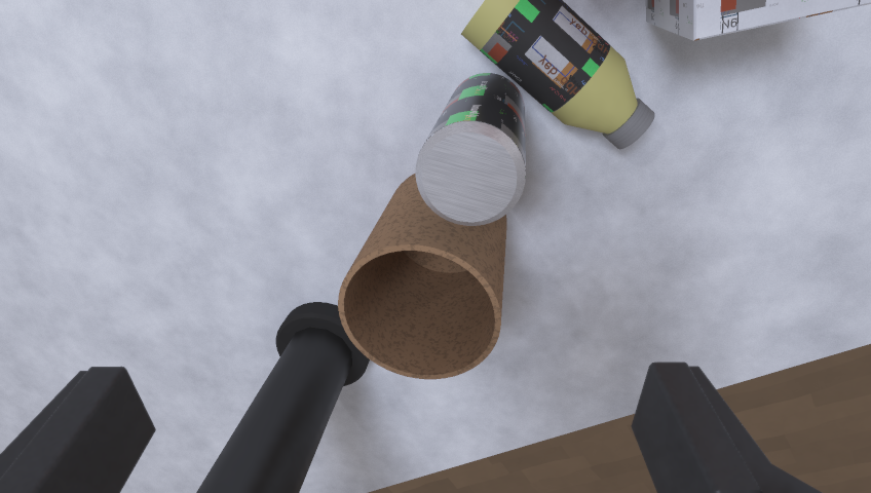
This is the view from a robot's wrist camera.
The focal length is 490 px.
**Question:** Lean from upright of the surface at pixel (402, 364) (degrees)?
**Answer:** 1 degree

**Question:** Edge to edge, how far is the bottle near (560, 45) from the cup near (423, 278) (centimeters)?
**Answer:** 7.2 cm

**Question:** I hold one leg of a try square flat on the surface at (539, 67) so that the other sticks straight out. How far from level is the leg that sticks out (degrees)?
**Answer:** 73 degrees

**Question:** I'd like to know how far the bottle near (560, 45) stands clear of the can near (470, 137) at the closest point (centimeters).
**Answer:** 0.5 cm

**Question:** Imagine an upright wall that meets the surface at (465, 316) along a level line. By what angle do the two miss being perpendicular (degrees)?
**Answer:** 90 degrees

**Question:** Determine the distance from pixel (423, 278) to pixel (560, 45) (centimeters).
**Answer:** 20.3 cm

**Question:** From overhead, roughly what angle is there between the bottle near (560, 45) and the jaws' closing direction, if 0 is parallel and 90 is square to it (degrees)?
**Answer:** 38 degrees

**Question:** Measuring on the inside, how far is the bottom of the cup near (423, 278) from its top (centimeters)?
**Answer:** 12.2 cm

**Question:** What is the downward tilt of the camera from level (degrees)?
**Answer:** 60 degrees

